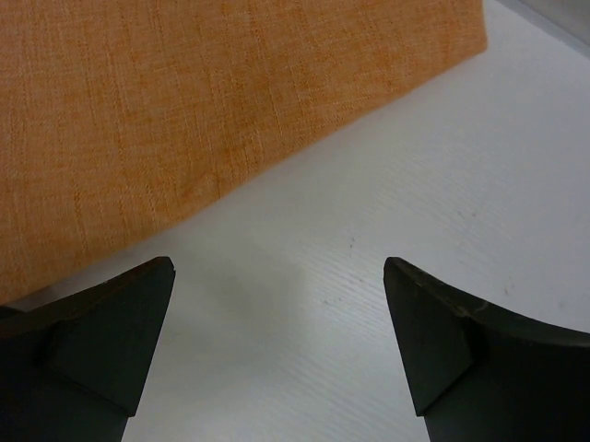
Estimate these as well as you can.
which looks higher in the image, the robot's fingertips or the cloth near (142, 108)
The cloth near (142, 108).
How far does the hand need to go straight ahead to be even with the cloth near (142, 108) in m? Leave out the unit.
0.110
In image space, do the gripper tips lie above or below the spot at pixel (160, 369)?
Above.
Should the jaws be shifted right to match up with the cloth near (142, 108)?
No.
